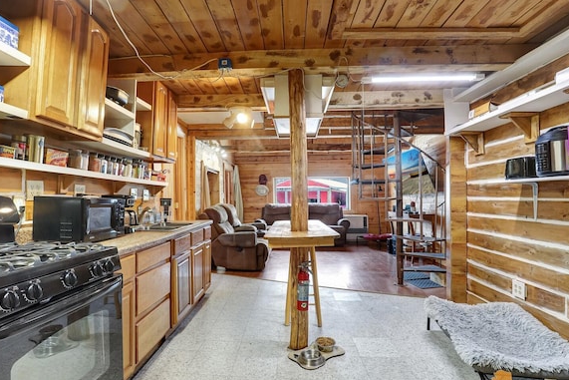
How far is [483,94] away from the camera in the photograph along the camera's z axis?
291 cm

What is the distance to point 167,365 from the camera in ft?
6.34

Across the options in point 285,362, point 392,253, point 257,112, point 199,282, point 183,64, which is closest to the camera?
point 285,362

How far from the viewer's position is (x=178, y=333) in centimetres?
240

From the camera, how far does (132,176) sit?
267cm

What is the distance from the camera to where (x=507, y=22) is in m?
2.13

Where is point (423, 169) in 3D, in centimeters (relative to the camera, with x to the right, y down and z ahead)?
(238, -36, 517)

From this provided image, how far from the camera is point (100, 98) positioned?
1.99 meters

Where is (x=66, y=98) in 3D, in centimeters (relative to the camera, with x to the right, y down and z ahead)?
(-128, -53, 167)

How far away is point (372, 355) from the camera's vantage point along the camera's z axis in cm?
210

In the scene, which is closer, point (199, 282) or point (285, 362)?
point (285, 362)

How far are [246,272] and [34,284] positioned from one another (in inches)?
144

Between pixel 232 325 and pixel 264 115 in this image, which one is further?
pixel 264 115

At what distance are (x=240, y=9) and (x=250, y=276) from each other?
3.37 meters

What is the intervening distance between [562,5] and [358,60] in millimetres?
1233

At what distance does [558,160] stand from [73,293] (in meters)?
2.57

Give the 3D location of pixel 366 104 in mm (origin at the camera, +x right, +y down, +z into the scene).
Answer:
(988, -1042, 3635)

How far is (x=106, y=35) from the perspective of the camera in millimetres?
2049

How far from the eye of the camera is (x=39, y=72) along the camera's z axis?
4.95 ft

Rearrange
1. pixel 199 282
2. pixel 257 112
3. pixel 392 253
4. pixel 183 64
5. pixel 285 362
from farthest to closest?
pixel 392 253, pixel 257 112, pixel 199 282, pixel 183 64, pixel 285 362

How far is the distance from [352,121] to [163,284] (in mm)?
3816

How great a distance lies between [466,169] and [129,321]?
10.5 feet

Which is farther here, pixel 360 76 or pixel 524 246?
pixel 360 76
